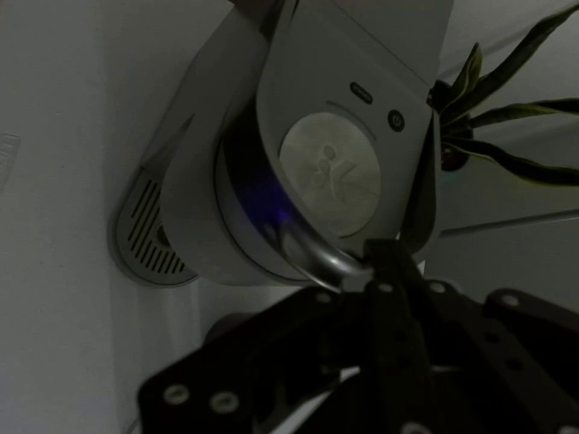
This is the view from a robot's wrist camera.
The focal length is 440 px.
Input: Is the spot at pixel 122,251 farther from the camera than the spot at pixel 453,262, or is it the other way around? Tell me briefly.
Output: It's the spot at pixel 453,262.
Input: Find the distance between the spot at pixel 520,57 and the camera. (in inches) Round it. Tell me briefly.
Output: Around 17 inches.
Input: Which one's nearer, the spot at pixel 148,374 or the shiny handle at 309,254? Tell me briefly.
Output: I'd say the shiny handle at 309,254.
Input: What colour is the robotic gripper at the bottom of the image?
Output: Black
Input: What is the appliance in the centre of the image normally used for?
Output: It is normally used for brewing coffee.
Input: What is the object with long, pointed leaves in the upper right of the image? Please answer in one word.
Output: Plant
Input: Are the camera and the spot at pixel 218,405 less than 2 inches apart?
Output: no
